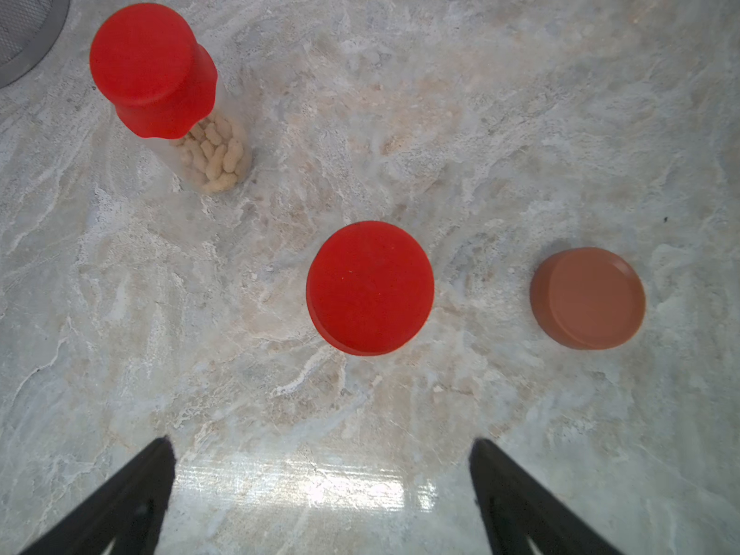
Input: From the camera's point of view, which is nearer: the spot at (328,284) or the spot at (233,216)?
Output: Should be the spot at (328,284).
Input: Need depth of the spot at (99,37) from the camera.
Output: The depth is 16.9cm.
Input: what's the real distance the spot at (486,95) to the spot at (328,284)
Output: They're about 28.2cm apart.
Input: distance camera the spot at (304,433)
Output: Close to 27.0cm.
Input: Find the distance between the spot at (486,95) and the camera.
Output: Roughly 33.4cm.
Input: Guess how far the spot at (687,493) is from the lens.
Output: About 29.9cm from the camera.
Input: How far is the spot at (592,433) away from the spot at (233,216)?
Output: About 37.0cm.
